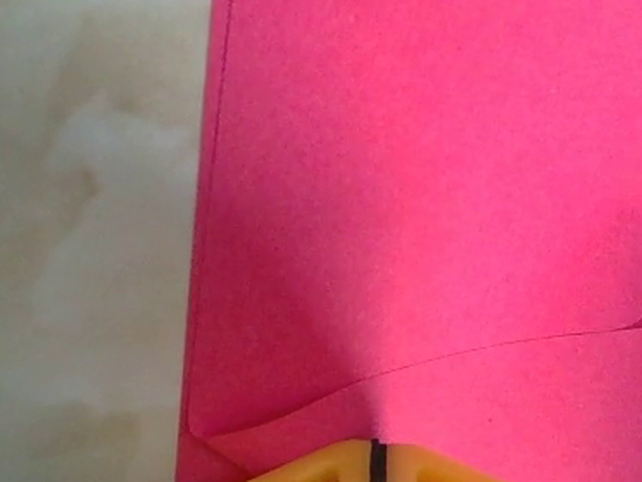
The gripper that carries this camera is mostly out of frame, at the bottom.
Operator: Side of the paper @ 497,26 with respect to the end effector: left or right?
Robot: From what I can see, right.
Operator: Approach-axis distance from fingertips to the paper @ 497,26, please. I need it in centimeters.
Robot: About 1.4 centimeters.
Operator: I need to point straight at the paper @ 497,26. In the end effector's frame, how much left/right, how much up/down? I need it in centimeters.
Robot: It's 1.4 centimeters to the right and 5.8 centimeters up in the gripper's frame.
